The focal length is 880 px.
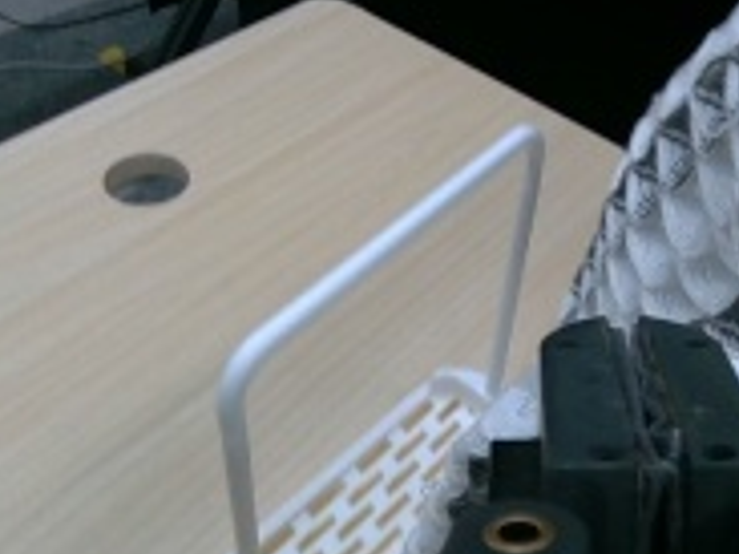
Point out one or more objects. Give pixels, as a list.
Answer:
- tall wire handle (365, 264)

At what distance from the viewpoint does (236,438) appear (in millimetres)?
259

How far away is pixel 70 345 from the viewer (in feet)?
1.605

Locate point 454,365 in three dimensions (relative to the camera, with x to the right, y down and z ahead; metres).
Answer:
(0.047, 0.049, 0.482)

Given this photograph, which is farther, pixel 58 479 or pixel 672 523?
pixel 58 479

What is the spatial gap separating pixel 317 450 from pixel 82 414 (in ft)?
0.372

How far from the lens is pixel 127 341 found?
49.1 centimetres

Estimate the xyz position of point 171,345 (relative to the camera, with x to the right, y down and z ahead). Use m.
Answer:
(-0.100, 0.037, 0.490)

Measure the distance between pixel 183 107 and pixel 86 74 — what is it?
116.4 cm

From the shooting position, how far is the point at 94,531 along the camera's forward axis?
1.363 ft

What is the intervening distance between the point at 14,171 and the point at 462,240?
27.1 cm

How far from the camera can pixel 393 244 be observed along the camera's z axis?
26.8 cm

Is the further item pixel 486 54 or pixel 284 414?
pixel 486 54

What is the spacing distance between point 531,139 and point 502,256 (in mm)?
233

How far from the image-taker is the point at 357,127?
62.8 centimetres

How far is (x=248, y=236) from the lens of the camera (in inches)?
21.59

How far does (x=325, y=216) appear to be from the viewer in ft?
1.850

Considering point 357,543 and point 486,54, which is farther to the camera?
point 486,54
